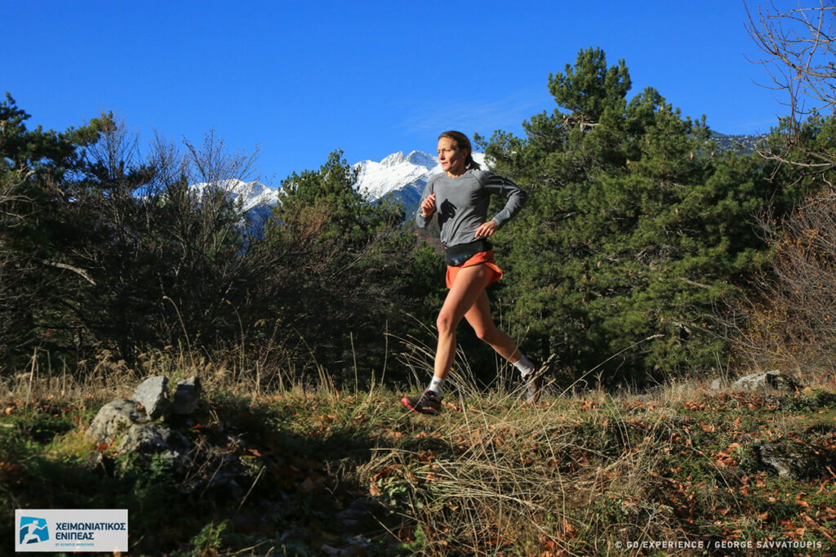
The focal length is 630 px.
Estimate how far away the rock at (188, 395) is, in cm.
310.0
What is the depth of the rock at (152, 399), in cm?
304.9
